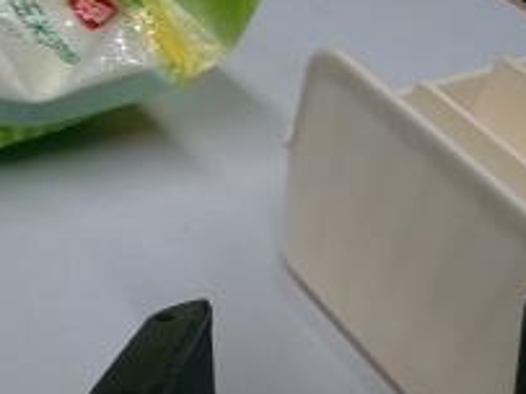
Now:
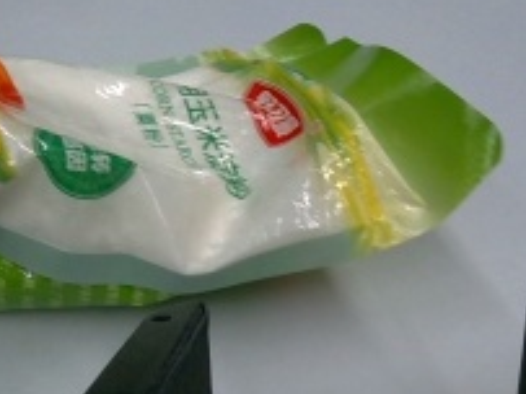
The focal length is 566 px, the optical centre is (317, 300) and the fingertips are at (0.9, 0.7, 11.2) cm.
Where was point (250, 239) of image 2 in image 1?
[81, 74]
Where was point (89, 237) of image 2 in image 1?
out of view
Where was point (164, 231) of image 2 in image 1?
[5, 68]
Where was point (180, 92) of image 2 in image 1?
out of view
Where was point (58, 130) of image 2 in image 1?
out of view
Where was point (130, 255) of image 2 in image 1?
out of view
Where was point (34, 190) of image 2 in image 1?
out of view
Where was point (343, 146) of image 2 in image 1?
[147, 6]
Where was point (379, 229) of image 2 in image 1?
[189, 65]
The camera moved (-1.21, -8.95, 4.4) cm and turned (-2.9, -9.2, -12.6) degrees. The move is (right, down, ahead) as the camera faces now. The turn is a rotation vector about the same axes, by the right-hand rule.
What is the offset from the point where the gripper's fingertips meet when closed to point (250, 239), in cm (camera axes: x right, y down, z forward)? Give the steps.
Same point in image 1: (81, 74)
Lens distortion: small
With the camera's turn undone = (81, 74) rotated by (2.9, 9.2, 12.6) degrees = (233, 16)
Disparity in y = 16 − 239 = -223 px
Pixels from centre = 16 − 300 = -284 px
Depth = (focal length × move down − pixels from centre × move ahead) / disparity = (566 × (-8.95) − (-284) × 4.4) / (-223) = (-5065.7 − (-1249.6)) / (-223) = -3816.1 / (-223) = 17.1 cm
Right of the camera = (x − centre x) × depth / focal length = (250 − 317) × 17.1 / 566 = -2.0 cm
Down from the camera = (y − centre y) × depth / focal length = (239 − 300) × 17.1 / 566 = -1.8 cm
Offset = (right, down, depth) − fingertips = (-2.0, -1.8, 17.1) − (0.9, 0.7, 11.2) = (-2.9, -2.5, 5.9) cm
Would closing now pinch that exact spot? no
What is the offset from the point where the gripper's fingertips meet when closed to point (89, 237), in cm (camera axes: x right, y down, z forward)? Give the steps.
Same point in image 1: out of view, so can't triangulate
Depth by eye ≈ 15.3 cm
Right of the camera = (x − centre x) × depth / focal length = (89 − 317) × 15.3 / 566 = -6.2 cm
Down from the camera = (y − centre y) × depth / focal length = (237 − 300) × 15.3 / 566 = -1.7 cm
Offset = (right, down, depth) − fingertips = (-6.2, -1.7, 15.3) − (0.9, 0.7, 11.2) = (-7.1, -2.4, 4.1) cm
Would closing now pinch that exact spot? no
